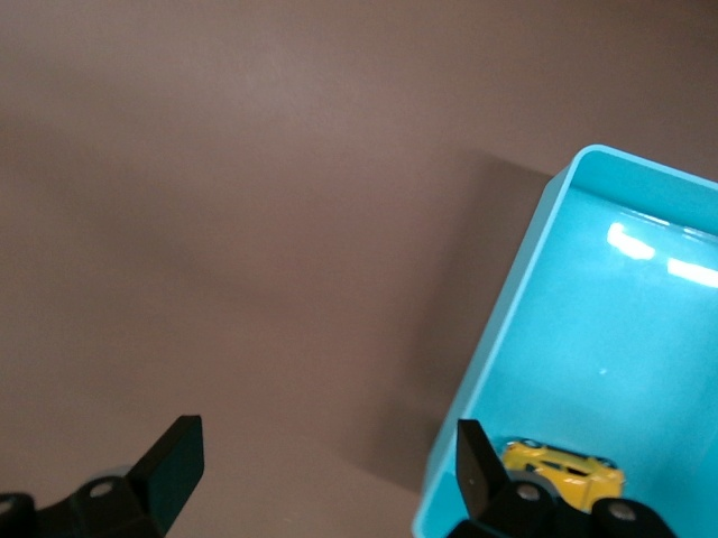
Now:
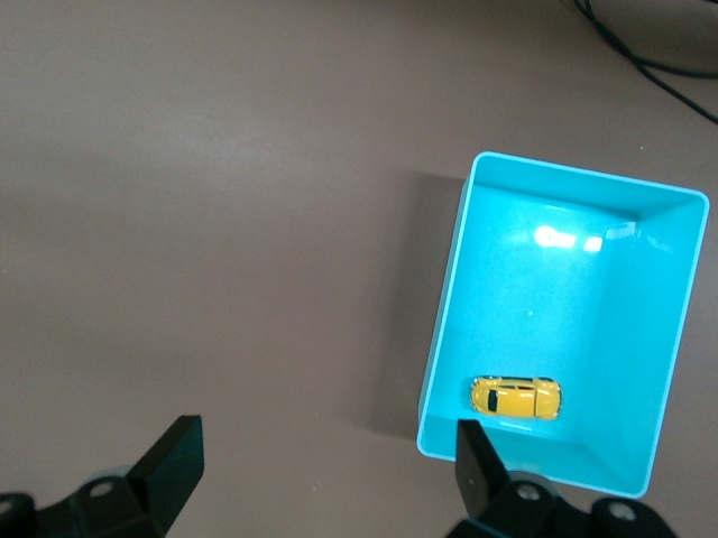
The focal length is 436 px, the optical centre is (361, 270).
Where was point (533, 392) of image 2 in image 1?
[585, 480]
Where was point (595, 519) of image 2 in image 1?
on the gripper
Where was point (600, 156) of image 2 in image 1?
out of view
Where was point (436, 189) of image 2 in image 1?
[509, 181]
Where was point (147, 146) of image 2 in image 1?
[147, 67]
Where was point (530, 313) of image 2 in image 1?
[604, 370]
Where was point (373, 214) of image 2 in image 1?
[416, 201]
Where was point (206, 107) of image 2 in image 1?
[226, 25]
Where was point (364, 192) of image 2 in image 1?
[410, 169]
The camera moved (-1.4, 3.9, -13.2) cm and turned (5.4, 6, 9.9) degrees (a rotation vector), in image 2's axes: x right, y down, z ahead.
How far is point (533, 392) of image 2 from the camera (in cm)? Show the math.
Match in image 1: (585, 480)
Lens distortion: small
With the camera's turn undone = (585, 480) rotated by (-5.4, -6, -9.9) degrees = (574, 482)
Parallax in y = 482 − 392 = 90 px
Pixels from centre = 482 − 270 = 212 px
Depth = (focal length × move down − pixels from centre × move ahead) / parallax = (436 × 3.9 − 212 × (-13.2)) / 90 = (1700.4 − (-2798.4)) / 90 = 4498.8 / 90 = 50.0 cm
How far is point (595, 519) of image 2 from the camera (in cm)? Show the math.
Match in image 1: it moves with the camera, so can't triangulate
Estimated depth ≈ 9.6 cm
